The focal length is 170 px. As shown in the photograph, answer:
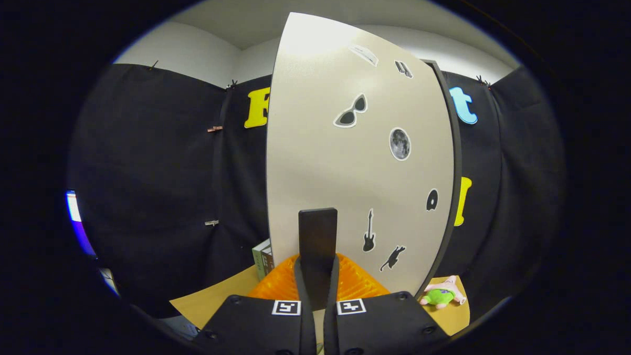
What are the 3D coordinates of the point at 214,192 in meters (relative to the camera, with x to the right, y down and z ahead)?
(-0.626, 0.106, 0.940)

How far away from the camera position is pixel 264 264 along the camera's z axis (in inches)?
22.14

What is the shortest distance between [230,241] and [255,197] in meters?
0.417

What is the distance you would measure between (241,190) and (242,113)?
0.538 metres

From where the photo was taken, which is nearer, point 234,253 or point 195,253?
point 195,253

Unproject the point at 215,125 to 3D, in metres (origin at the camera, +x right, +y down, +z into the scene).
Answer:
(-0.654, -0.392, 0.945)

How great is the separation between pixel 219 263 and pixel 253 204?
1.864 ft

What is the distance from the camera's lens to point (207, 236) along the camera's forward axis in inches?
33.54

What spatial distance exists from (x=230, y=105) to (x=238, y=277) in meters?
1.158

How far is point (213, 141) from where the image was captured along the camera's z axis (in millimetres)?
940

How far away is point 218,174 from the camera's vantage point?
3.111 ft

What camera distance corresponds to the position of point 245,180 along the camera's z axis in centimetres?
93.6

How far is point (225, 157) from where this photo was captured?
3.154 feet

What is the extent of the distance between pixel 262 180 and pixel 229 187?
0.806 feet

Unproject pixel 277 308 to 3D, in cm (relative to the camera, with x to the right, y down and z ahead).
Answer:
(-1.8, 6.8, 5.4)

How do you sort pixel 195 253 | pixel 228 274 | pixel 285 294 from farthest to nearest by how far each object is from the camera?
1. pixel 228 274
2. pixel 195 253
3. pixel 285 294

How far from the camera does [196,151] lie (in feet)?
2.751

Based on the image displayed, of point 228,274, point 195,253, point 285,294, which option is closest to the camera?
point 285,294

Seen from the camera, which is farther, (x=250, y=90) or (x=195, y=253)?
(x=250, y=90)

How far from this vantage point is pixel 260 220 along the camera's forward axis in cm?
92.8

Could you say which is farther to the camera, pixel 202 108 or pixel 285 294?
pixel 202 108

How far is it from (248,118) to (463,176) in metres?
1.188

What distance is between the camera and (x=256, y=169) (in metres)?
0.916
